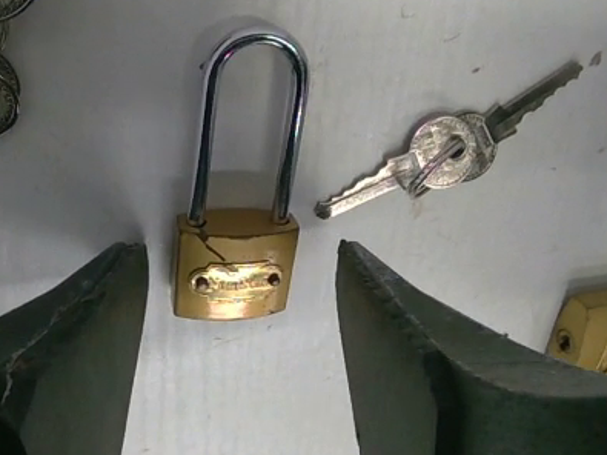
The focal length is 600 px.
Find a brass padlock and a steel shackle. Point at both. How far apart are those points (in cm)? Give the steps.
Brass padlock: pixel (234, 254), depth ≈ 14.4 cm
Steel shackle: pixel (252, 36), depth ≈ 13.0 cm
Offset across the image ≈ 4.9 cm
Depth offset = 14.4 − 13.0 = 1.4 cm
Straight-line distance = √(offset across the image² + depth offset²) = √(4.9² + 1.4²) = 5.1 cm
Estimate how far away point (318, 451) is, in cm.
20.7
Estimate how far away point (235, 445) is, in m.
0.196
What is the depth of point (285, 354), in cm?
18.1
